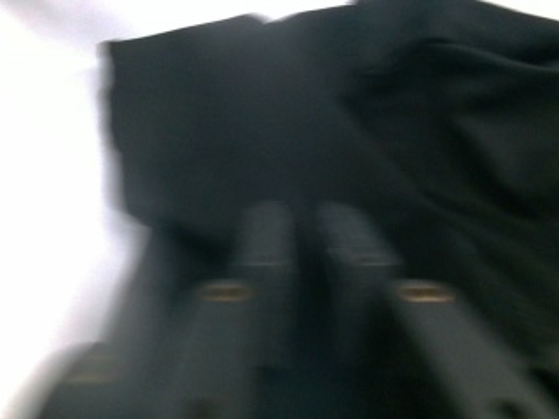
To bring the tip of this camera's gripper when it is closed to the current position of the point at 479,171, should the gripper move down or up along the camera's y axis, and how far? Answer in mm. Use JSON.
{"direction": "up", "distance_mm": 23}

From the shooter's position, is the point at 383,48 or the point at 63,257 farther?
the point at 383,48

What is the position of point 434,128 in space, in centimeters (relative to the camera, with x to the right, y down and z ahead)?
(6.2, -3.3, 15.4)

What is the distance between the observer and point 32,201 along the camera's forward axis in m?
0.118

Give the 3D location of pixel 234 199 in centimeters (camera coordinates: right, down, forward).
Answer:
(-1.4, -0.3, 11.6)

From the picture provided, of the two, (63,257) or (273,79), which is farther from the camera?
(273,79)

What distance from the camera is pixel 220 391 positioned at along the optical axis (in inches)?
1.95

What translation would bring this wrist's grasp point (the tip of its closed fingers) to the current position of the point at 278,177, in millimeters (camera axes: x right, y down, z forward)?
(-5, -19, 14)

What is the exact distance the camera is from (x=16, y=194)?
0.385 feet

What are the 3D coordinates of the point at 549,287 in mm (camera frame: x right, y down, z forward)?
(83, 24, 119)

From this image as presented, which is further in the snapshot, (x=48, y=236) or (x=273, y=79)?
(x=273, y=79)

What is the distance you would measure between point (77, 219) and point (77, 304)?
1.08 inches

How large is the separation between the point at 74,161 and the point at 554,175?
6.83 inches

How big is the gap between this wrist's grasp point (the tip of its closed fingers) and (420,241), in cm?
4.0

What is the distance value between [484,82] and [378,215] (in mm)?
88

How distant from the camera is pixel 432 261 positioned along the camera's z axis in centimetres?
11.8

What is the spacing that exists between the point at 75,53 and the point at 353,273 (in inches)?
5.52

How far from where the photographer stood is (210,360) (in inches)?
2.16

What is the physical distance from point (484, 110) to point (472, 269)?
77mm

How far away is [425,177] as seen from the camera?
0.468 ft

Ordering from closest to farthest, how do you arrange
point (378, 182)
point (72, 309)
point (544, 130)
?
point (72, 309), point (378, 182), point (544, 130)

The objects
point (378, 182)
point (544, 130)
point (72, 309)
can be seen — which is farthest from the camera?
point (544, 130)

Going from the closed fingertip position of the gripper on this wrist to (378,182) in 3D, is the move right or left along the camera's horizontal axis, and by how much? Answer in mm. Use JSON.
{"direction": "right", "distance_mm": 29}

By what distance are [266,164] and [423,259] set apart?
0.058 metres

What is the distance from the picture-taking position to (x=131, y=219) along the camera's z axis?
0.328ft

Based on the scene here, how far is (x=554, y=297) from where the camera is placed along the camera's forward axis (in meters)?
0.117

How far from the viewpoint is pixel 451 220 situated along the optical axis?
0.128 metres
